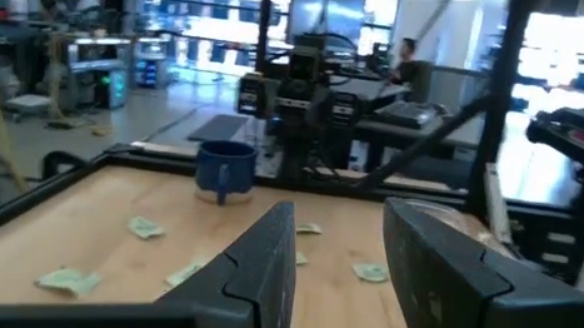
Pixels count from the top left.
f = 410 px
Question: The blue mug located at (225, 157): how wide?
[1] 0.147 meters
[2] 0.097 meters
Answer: 2

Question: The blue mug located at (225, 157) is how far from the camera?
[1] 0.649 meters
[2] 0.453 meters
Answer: 1

